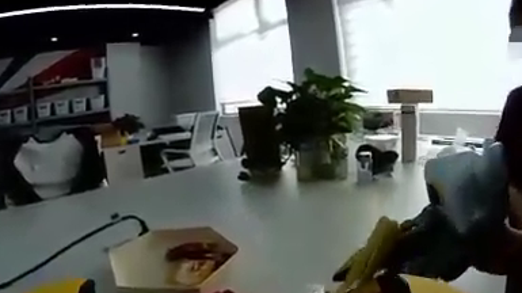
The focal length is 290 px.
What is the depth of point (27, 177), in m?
0.863
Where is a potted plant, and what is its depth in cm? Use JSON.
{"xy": [316, 111], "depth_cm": 88.4}
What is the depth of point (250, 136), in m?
1.157
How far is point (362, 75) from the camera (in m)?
2.361
